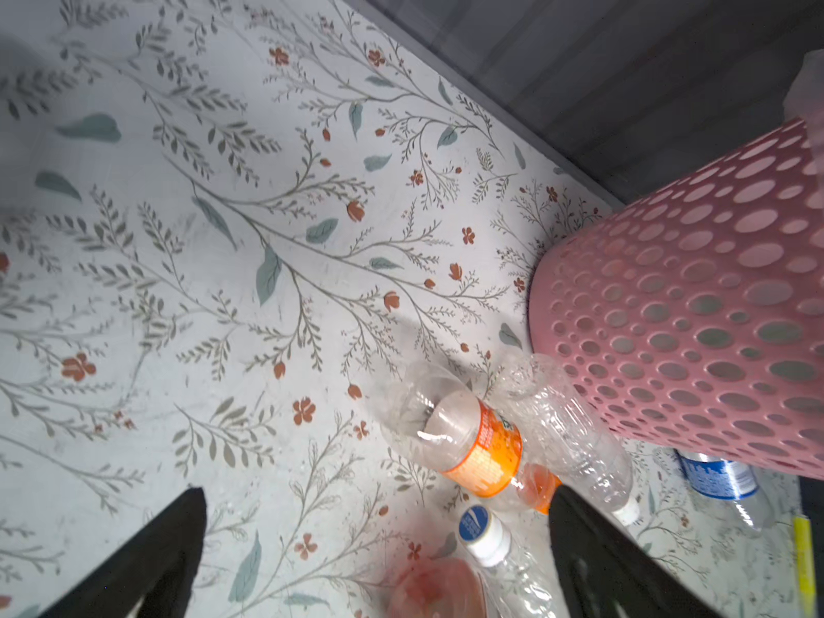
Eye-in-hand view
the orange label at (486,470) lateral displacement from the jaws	Right: 7.5 cm.
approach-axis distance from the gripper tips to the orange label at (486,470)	9.8 cm.
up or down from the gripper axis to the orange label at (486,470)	Down.
